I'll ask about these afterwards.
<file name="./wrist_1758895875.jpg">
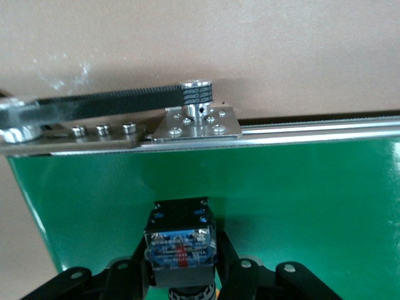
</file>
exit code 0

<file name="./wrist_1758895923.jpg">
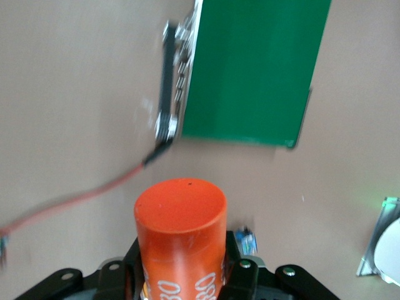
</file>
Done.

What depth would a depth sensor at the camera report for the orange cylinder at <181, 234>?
11 centimeters.
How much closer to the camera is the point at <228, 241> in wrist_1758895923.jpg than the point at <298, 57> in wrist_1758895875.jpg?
3 centimeters.
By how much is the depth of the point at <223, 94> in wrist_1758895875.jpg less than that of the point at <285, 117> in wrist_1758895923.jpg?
11 centimeters.
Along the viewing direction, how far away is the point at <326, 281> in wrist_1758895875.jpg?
17 centimeters.
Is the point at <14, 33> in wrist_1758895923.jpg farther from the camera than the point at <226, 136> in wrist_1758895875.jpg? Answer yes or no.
Yes.
